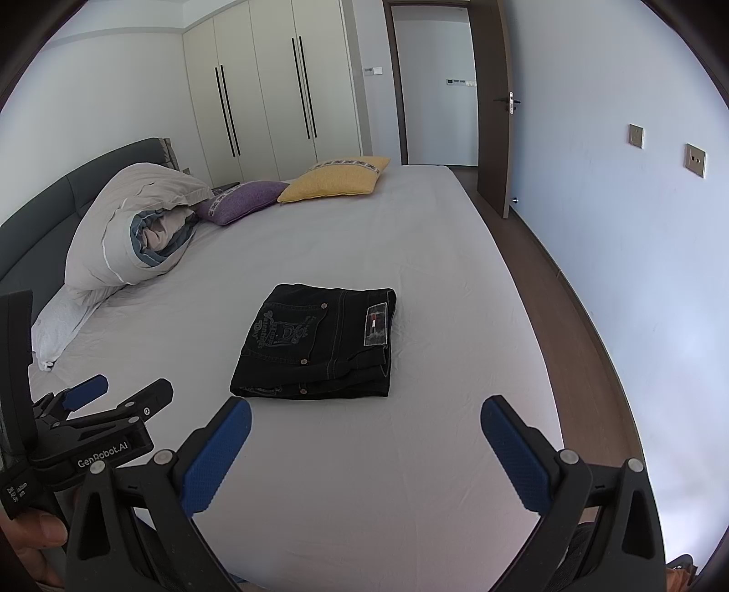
Q: Locate a wardrobe and estimate the distance from the camera (m).
A: (268, 91), 1.80 metres
Q: Work out how far the spot at (193, 354) is from the camera's viewpoint. (in m) Leave out the unit.
A: 0.53
